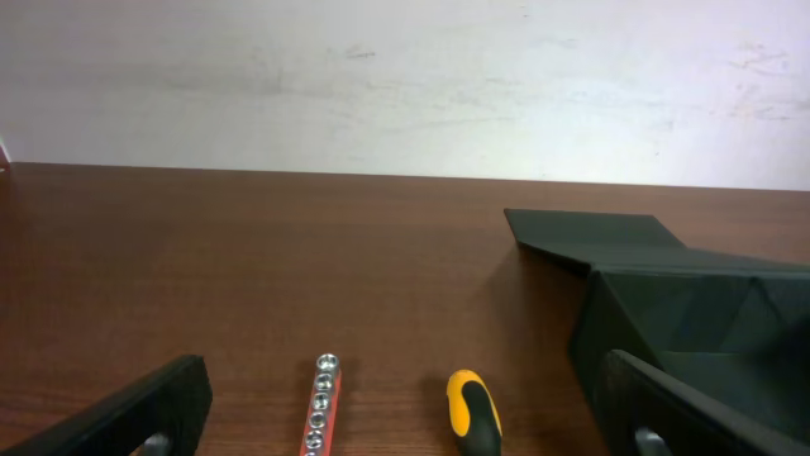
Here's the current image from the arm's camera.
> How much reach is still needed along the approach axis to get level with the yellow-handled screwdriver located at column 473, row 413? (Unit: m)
Looks like 0.101 m.
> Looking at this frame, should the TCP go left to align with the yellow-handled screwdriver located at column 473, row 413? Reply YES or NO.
NO
